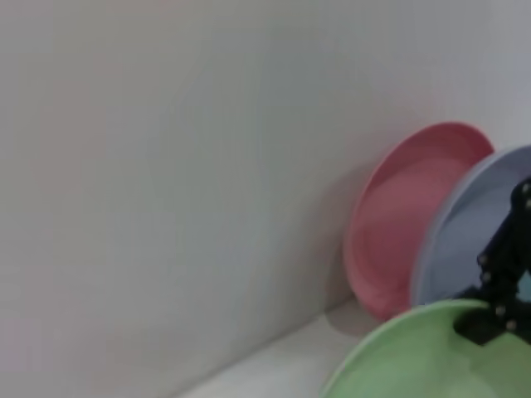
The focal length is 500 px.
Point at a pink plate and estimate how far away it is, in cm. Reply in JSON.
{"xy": [406, 190], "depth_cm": 49.4}
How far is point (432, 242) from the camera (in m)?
0.380
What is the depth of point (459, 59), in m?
0.501
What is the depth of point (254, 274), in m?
0.471
